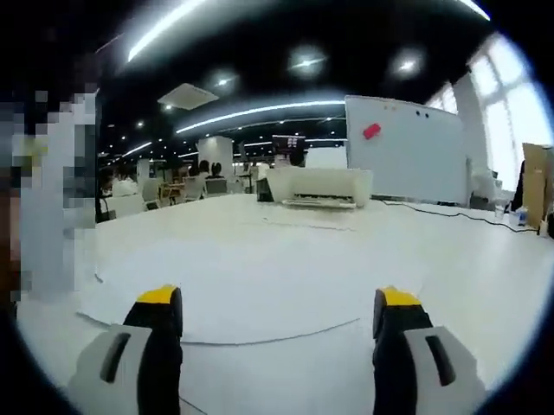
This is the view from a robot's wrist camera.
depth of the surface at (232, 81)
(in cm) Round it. 264cm.
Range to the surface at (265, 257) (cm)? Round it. 26cm.
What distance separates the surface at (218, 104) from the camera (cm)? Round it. 346cm.
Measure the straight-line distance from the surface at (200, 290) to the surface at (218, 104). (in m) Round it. 4.32m.
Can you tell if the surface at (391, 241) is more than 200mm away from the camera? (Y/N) Y.
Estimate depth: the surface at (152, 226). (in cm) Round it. 41cm.
